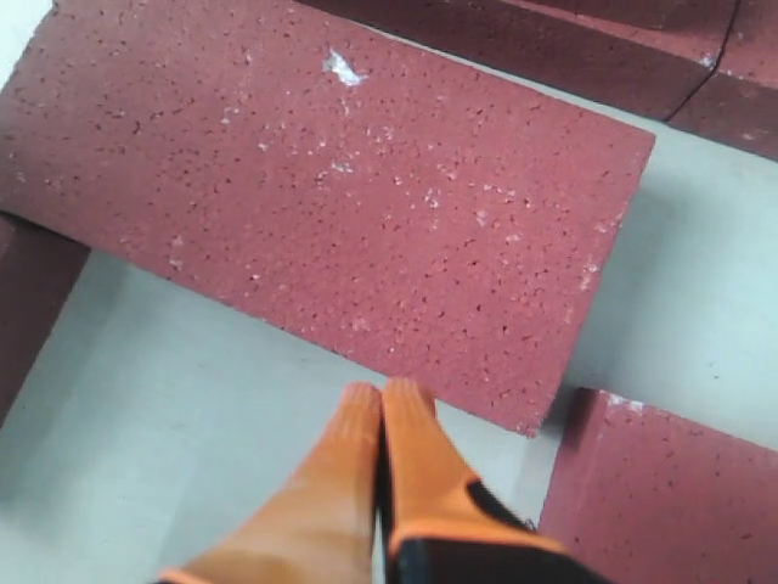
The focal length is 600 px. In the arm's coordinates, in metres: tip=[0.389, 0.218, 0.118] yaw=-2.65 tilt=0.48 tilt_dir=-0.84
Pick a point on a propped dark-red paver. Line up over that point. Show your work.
Propped dark-red paver: pixel (733, 110)
Where the gripper would land: (411, 386)
Offset right in the picture: about 0.123 m
Offset up in the picture: about 0.108 m
Picture right, in the arm's axes = (cos(yaw), sin(yaw)) = (cos(-2.65), sin(-2.65)) = (-0.882, -0.472)
Picture up, in the arm's axes = (-sin(yaw), cos(yaw)) = (0.472, -0.882)
Move = offset right * picture right + offset up * picture up = 0.123 * (-0.882, -0.472) + 0.108 * (0.472, -0.882) = (-0.058, -0.153) m
Goal = tip + move = (0.389, 0.218) + (-0.058, -0.153) = (0.331, 0.065) m
Distance to move = sqrt((-0.058)^2 + (-0.153)^2) = 0.164 m
Lined up before moving (within 0.02 m)? 0.164 >= 0.02, so no
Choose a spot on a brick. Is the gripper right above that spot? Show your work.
Brick: pixel (411, 209)
Where the gripper would land: (411, 386)
Offset right in the picture: about 0.000 m
Offset up in the picture: about 0.063 m
Picture right, in the arm's axes = (cos(yaw), sin(yaw)) = (cos(-2.65), sin(-2.65)) = (-0.882, -0.472)
Picture up, in the arm's axes = (-sin(yaw), cos(yaw)) = (0.472, -0.882)
Move = offset right * picture right + offset up * picture up = 0.000 * (-0.882, -0.472) + 0.063 * (0.472, -0.882) = (0.030, -0.056) m
Goal = tip + move = (0.389, 0.218) + (0.030, -0.056) = (0.419, 0.162) m
Distance to move = sqrt(0.030^2 + (-0.056)^2) = 0.064 m
Lined up (within 0.02 m)? 0.064 >= 0.02, so no
